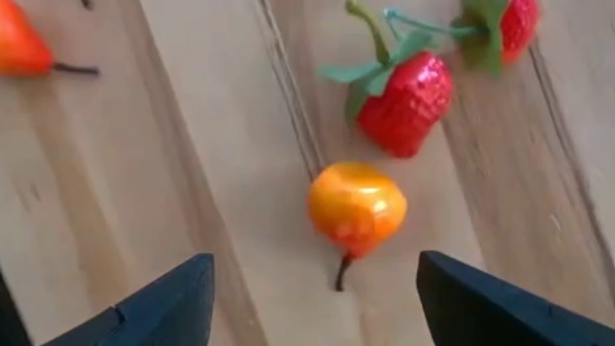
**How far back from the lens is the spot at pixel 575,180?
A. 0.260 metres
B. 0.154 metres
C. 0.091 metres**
B. 0.154 metres

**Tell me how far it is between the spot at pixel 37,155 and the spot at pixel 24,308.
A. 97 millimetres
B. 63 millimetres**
B. 63 millimetres

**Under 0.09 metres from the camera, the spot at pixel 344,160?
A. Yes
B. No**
B. No

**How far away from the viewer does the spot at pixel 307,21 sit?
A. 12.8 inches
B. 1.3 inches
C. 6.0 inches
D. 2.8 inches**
C. 6.0 inches

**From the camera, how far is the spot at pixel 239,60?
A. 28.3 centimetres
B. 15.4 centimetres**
B. 15.4 centimetres

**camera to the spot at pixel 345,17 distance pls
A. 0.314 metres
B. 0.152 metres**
B. 0.152 metres

